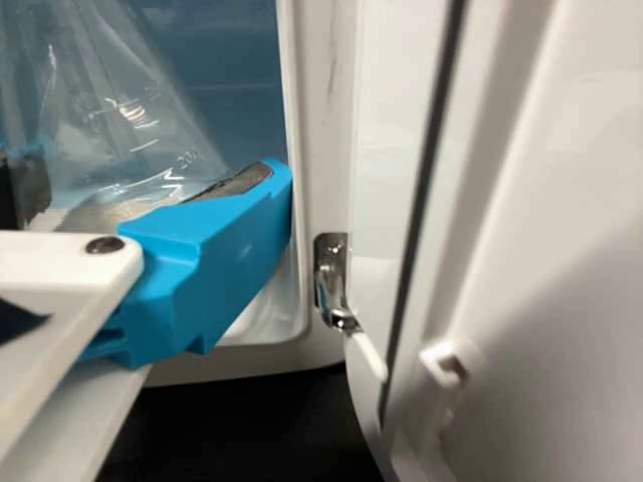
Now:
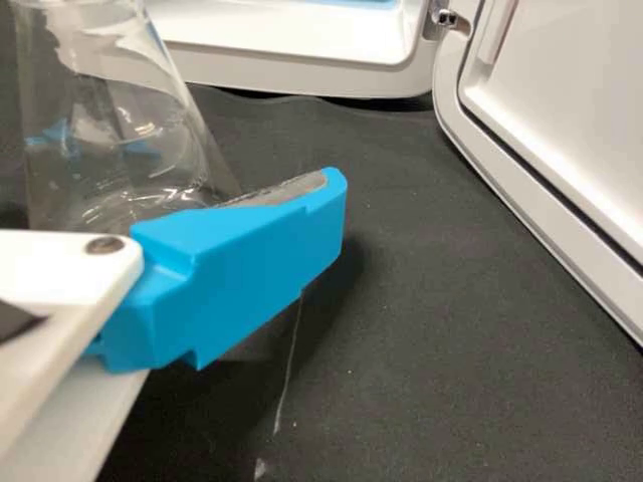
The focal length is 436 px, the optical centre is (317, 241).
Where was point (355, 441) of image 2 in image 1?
out of view
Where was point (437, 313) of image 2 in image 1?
out of view
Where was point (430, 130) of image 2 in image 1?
[357, 439]
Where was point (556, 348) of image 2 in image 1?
out of view
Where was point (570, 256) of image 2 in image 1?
out of view
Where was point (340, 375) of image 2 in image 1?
out of view
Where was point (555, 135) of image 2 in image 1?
out of view
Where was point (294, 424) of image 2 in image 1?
out of view
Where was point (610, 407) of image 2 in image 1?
out of view
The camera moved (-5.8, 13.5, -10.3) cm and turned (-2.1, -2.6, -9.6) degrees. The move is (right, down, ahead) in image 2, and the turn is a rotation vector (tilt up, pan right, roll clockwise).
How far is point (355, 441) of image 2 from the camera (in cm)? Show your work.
Same point in image 1: out of view, so can't triangulate
Depth by eye: about 13.3 cm
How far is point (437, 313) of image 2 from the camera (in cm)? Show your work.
Same point in image 1: out of view, so can't triangulate
Depth by eye: about 16.9 cm
